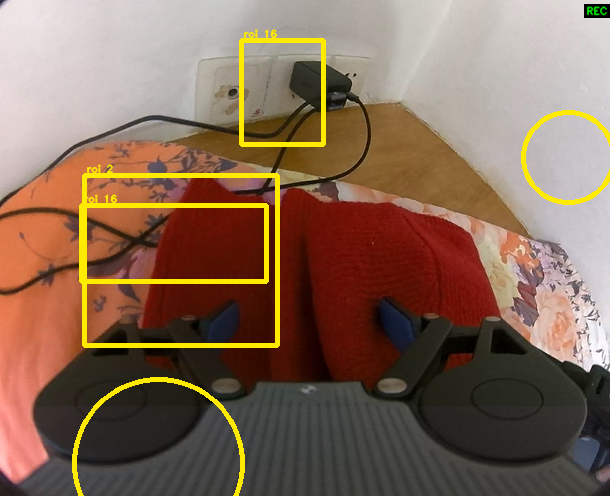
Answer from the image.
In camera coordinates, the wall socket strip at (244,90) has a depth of 29.7 cm.
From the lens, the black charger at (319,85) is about 28.9 cm away.
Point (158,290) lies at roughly 15.4 cm from the camera.
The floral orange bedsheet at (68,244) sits 17.6 cm from the camera.
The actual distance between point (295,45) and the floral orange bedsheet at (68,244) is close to 32.5 cm.
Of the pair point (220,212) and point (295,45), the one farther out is point (295,45).
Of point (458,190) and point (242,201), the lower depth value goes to point (242,201).
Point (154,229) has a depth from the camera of 21.5 cm.
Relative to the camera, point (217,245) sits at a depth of 19.0 cm.
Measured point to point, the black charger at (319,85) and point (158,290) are 26.6 cm apart.
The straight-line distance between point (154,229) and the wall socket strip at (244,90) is 19.3 cm.
